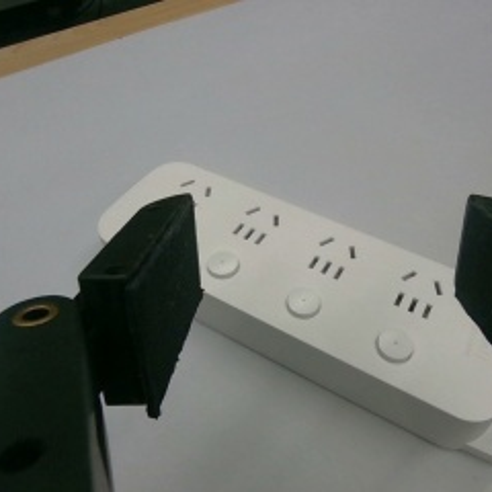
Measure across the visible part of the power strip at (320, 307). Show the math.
True span: about 7.3 cm
Opposite edges: (289, 368), (360, 232)
Apparent span = sqrt((360 - 289)^2 + (368 - 232)^2) = 153 px
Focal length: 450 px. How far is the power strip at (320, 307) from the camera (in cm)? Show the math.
Distance = focal length * true span / apparent span = 450 * 7.3 / 153 = 21.5 cm
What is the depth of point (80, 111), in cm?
34.1
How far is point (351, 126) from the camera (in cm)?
33.1
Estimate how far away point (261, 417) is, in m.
0.194
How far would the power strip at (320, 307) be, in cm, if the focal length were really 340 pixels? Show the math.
Distance = focal length * true span / apparent span = 340 * 7.3 / 153 = 16.2 cm
